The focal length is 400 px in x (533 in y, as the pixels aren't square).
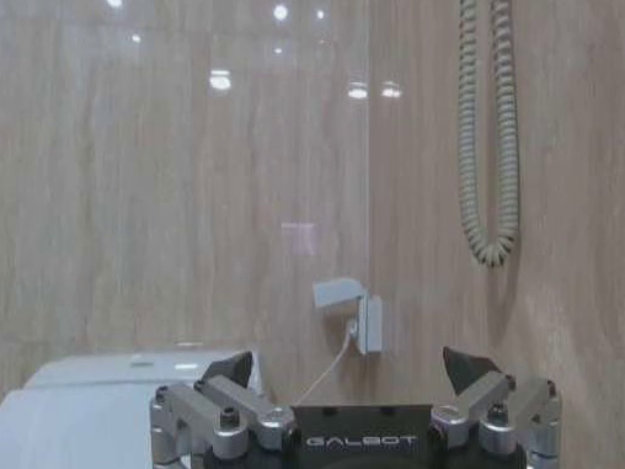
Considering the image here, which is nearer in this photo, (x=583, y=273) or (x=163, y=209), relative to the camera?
(x=583, y=273)

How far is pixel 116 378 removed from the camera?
0.639 metres

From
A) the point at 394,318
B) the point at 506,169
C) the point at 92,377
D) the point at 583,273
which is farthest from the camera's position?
the point at 394,318

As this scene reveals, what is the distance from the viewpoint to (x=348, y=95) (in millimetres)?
1015

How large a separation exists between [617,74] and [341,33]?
0.855 meters

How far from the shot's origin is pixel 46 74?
3.147 ft

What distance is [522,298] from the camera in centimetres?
34.3

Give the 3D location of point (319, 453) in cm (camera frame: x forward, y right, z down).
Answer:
(11.9, 0.2, 5.0)

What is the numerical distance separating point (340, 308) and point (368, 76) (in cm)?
45.7

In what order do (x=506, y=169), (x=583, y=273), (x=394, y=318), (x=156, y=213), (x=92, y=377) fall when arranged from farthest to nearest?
(x=156, y=213), (x=394, y=318), (x=92, y=377), (x=506, y=169), (x=583, y=273)

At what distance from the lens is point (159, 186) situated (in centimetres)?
95.6

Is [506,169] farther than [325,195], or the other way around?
[325,195]

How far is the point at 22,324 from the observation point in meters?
0.904

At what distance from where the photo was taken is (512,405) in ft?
0.423

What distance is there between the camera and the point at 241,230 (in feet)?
3.160

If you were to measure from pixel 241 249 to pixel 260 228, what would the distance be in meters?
0.057

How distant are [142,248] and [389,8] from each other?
26.85 inches

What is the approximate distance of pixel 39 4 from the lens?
97.6 cm

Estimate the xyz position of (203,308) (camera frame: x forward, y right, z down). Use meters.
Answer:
(0.941, -0.252, 0.130)

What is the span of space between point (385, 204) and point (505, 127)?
0.486 m

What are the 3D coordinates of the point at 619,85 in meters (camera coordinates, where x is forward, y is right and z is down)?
(0.243, 0.196, -0.071)

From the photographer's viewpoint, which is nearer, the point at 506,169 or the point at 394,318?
the point at 506,169

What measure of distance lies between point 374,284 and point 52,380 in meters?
0.622
